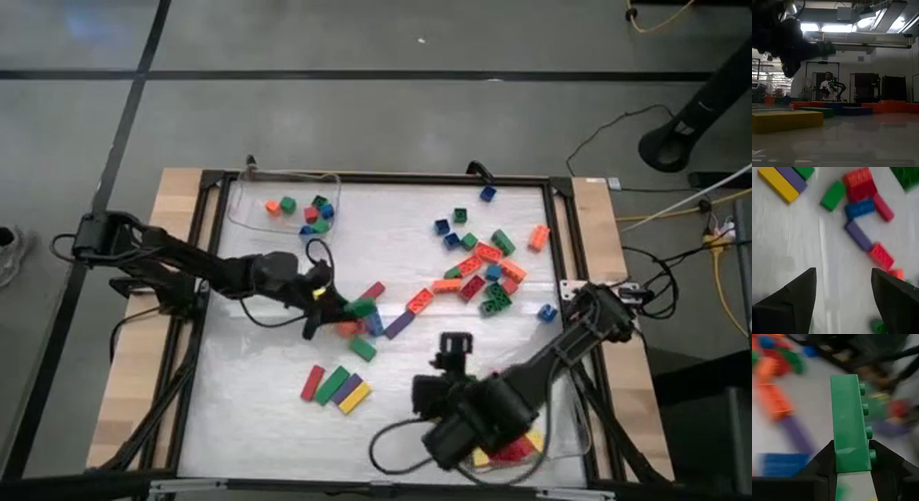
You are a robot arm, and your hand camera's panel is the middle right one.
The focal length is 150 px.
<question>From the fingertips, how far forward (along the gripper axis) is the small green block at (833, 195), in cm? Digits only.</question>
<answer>23</answer>
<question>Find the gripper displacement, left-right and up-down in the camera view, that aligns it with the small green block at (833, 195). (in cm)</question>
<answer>left: 0 and up: 5</answer>
